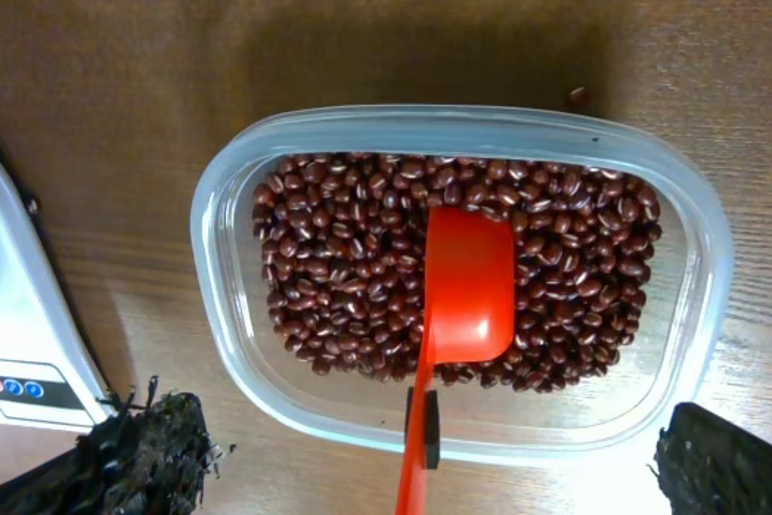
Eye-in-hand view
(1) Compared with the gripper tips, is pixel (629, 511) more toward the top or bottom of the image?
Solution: Bottom
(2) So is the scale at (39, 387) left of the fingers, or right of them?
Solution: Left
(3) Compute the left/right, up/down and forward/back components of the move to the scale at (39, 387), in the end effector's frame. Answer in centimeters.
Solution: Left by 24 cm; down by 12 cm; forward by 14 cm
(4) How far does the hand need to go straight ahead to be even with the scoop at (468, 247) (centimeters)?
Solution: 7 cm
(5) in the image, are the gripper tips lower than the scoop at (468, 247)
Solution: Yes
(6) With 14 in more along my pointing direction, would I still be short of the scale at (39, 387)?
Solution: No
